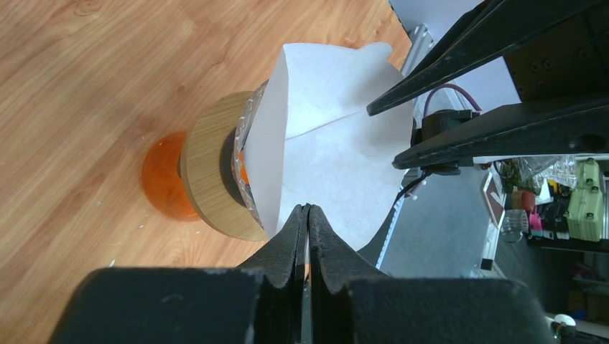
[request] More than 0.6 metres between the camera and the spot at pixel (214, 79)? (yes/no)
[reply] no
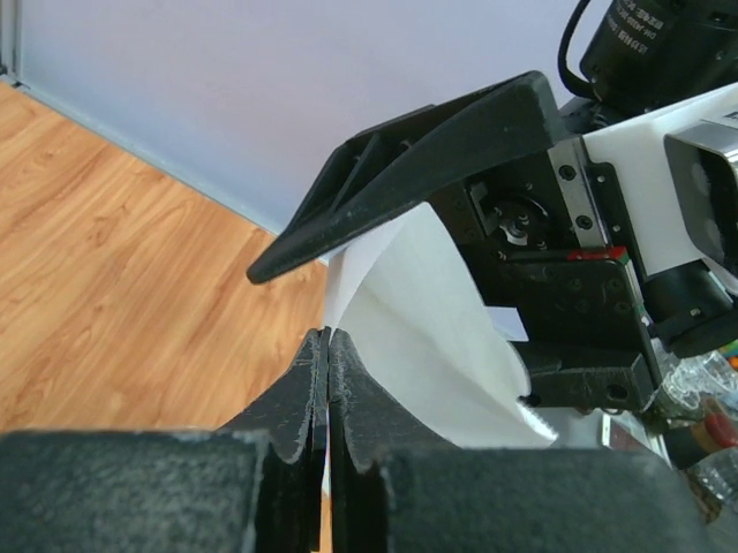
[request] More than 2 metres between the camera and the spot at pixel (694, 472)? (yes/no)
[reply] no
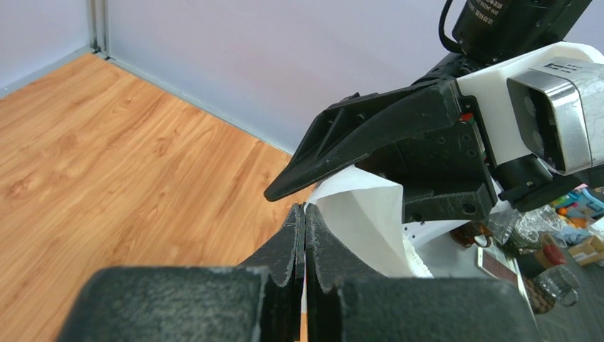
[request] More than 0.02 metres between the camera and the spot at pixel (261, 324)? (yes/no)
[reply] yes
